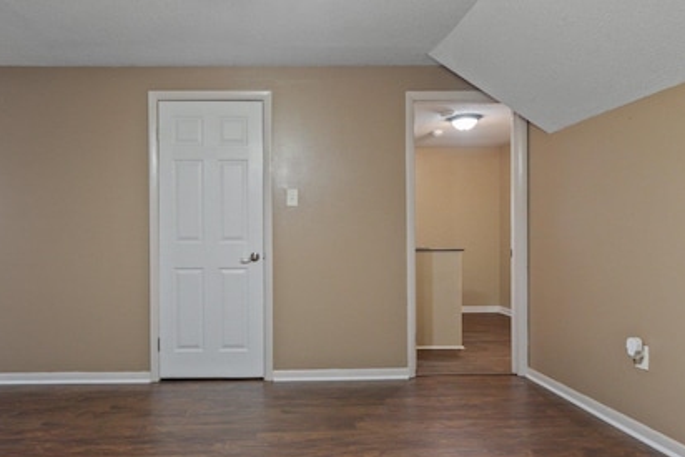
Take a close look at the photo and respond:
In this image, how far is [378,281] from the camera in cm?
390

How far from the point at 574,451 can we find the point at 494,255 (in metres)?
5.19

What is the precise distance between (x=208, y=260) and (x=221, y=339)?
59cm

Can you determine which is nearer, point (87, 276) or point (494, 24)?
point (494, 24)

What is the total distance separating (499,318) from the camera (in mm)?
7059

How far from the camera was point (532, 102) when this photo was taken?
11.5 ft

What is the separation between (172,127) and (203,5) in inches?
44.8

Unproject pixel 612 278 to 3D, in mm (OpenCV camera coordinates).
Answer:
(1466, 280, 3119)

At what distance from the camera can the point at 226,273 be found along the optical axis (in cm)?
376

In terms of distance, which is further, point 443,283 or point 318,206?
point 443,283

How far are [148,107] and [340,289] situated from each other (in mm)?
1898

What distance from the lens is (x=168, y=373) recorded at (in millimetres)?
3667

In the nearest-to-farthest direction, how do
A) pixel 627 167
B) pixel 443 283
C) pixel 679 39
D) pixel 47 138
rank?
pixel 679 39 < pixel 627 167 < pixel 47 138 < pixel 443 283

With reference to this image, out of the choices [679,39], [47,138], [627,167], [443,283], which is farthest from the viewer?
[443,283]

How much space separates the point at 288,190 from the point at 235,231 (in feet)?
1.60

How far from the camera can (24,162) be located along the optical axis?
3.54 meters

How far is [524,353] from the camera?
4.07m

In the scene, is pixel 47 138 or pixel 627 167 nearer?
pixel 627 167

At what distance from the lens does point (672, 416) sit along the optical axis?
2660mm

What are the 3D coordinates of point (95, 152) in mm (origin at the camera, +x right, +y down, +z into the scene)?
(-1763, -547, 3619)

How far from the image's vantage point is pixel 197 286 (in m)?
3.73

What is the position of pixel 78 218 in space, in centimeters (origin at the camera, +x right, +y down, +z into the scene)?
(-188, -7, 359)

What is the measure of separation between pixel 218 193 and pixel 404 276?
58.2 inches
